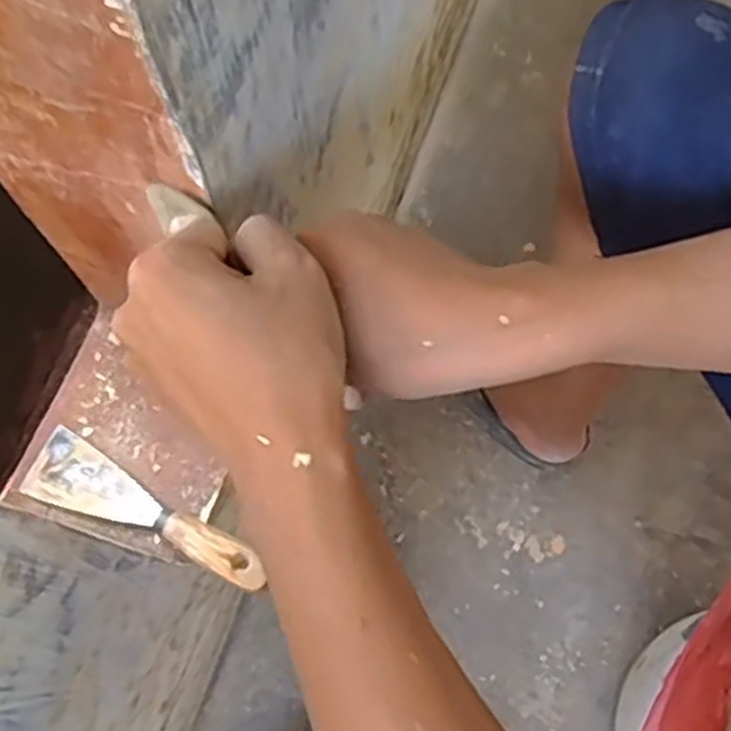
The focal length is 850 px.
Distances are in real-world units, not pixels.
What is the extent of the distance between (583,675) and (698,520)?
20.3 centimetres

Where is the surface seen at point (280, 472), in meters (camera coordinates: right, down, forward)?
(-0.029, 0.037, 0.294)

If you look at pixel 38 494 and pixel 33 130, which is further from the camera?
pixel 38 494

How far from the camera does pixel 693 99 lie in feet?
1.288

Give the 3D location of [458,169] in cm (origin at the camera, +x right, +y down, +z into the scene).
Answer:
(11.1, -23.3, 100.8)

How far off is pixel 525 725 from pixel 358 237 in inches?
24.92

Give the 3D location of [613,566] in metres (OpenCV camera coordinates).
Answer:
(0.256, 0.208, 0.862)

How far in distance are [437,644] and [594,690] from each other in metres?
0.612

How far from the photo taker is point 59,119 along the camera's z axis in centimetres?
35.4

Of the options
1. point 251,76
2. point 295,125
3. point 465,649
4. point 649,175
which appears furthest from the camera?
point 465,649

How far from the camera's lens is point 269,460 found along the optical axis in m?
0.296

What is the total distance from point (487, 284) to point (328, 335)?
0.072m

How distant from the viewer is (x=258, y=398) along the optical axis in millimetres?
302

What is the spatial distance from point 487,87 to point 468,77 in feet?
0.088

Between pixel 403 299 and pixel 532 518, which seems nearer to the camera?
pixel 403 299

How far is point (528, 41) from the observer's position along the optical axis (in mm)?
1039

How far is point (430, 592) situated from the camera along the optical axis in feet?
2.792

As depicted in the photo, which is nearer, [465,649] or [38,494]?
[38,494]

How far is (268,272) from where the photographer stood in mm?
330

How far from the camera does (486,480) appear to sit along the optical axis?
892 mm

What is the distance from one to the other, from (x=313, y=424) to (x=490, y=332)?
0.086m

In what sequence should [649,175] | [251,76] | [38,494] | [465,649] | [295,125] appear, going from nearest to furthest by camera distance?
1. [251,76]
2. [649,175]
3. [295,125]
4. [38,494]
5. [465,649]

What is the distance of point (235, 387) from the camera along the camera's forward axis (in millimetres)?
307
